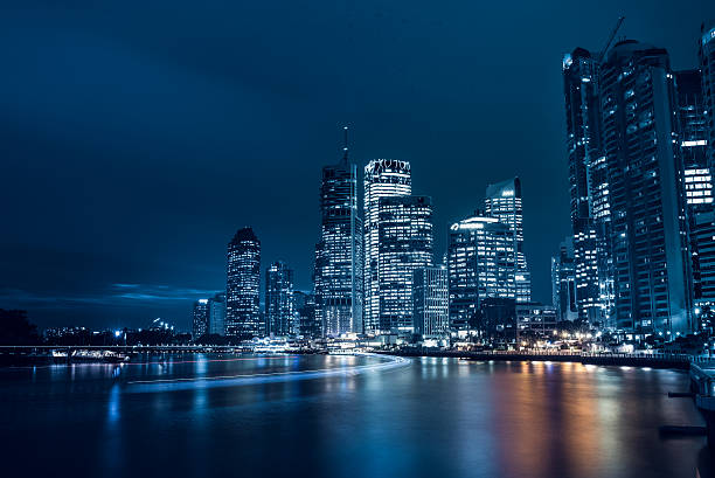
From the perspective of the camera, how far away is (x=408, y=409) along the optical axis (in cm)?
5678

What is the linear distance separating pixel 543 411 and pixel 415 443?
20.6 meters

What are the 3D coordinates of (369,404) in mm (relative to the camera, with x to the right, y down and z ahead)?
(1343, 18159, 61188)

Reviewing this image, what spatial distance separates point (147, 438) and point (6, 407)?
30957 millimetres

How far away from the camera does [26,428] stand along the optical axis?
4666 centimetres

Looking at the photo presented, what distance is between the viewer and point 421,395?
232ft

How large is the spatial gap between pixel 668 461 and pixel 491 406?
27771mm

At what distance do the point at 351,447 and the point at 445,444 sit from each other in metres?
6.46

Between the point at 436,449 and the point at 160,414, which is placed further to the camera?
the point at 160,414

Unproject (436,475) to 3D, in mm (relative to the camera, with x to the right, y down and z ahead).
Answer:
(4182, 12514, 29641)

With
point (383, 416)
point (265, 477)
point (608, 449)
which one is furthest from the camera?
point (383, 416)

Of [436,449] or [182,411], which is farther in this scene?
[182,411]

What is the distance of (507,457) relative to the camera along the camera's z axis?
33844mm

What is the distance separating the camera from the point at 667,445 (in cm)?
3603

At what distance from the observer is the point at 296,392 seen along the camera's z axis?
7556 cm

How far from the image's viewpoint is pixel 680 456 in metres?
32.6

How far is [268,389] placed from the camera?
79250mm

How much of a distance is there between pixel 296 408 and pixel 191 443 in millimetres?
20281

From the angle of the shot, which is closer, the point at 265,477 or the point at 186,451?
the point at 265,477

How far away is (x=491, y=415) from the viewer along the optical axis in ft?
172

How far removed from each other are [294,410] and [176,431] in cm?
1530

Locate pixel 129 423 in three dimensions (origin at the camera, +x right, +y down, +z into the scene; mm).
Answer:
(-19676, 15902, 48156)

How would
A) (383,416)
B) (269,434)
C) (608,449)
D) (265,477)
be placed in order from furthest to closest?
(383,416) > (269,434) > (608,449) > (265,477)
